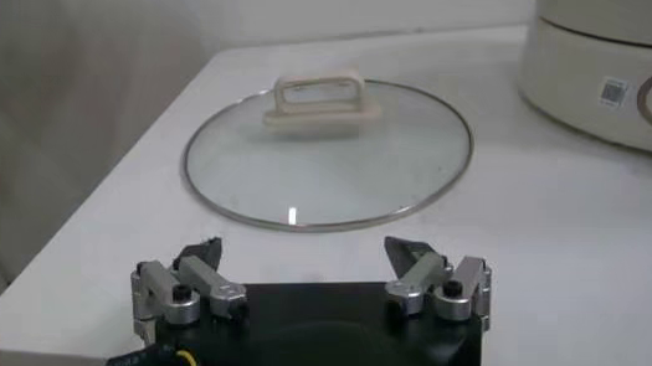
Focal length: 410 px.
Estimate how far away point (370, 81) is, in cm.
52.1
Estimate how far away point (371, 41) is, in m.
0.674
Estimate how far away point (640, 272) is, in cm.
23.9
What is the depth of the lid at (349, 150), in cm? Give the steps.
Real size ≈ 27.4 cm
Edges: (185, 166), (473, 139)
Apparent size = √((473 − 185)² + (166 − 139)²) = 289 px
Depth = focal length × real size / apparent size = 410 × 27.4 / 289 = 38.9 cm
